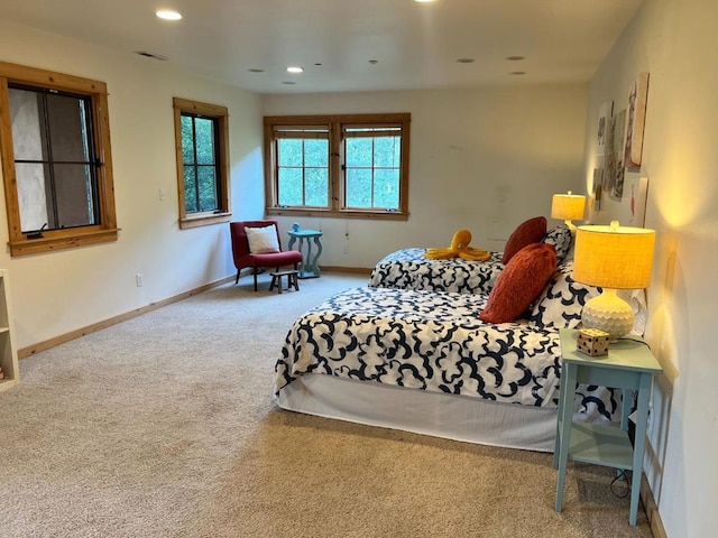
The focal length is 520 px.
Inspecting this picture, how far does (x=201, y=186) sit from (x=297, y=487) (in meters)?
4.50

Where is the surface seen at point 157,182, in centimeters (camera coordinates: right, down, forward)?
(-200, -87, 515)

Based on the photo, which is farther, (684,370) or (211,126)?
(211,126)

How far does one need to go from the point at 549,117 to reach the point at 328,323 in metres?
4.50

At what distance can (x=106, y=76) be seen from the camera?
445 cm

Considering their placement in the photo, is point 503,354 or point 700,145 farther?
point 503,354

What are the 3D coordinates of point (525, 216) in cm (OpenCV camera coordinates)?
(205, -64, 637)

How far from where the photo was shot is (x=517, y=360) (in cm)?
256

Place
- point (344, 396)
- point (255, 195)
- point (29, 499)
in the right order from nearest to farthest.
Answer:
point (29, 499) < point (344, 396) < point (255, 195)

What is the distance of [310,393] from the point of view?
2.98m

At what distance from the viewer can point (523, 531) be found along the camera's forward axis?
2029 millimetres

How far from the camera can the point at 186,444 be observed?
2668 mm

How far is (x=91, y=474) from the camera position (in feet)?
7.86

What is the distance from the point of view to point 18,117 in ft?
12.7

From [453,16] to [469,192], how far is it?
3377 mm

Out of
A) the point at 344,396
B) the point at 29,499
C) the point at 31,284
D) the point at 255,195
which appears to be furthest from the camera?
the point at 255,195

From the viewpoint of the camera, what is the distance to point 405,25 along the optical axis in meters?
3.51

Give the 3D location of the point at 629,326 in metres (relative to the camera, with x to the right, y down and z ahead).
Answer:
(1.15, 0.24, 2.19)

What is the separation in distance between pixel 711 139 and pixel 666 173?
55 cm

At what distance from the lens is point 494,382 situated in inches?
102

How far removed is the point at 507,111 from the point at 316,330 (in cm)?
447

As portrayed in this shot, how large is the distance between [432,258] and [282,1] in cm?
276

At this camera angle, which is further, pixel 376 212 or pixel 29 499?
pixel 376 212
